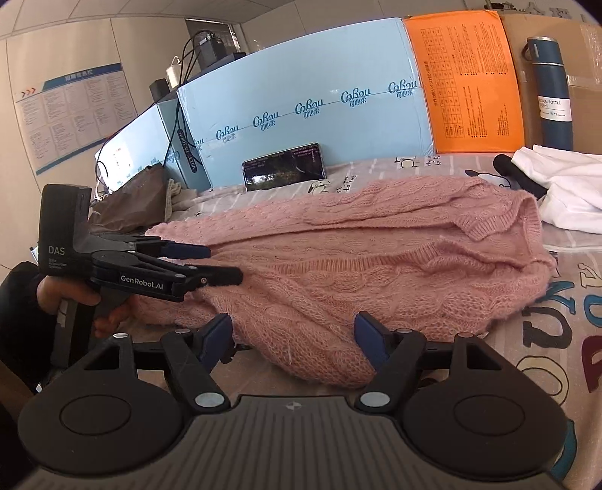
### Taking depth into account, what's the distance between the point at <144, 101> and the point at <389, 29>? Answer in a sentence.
I'd say 282.9 cm.

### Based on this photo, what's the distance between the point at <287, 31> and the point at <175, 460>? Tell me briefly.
About 473.9 cm, straight-line.

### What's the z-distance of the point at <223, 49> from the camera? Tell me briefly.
51.3 cm, roughly.

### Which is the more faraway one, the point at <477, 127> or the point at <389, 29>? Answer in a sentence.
The point at <477, 127> is the farther one.

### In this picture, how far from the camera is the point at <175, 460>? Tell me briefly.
Around 3.7 cm.

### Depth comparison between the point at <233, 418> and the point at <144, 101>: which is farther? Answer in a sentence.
The farther one is the point at <144, 101>.

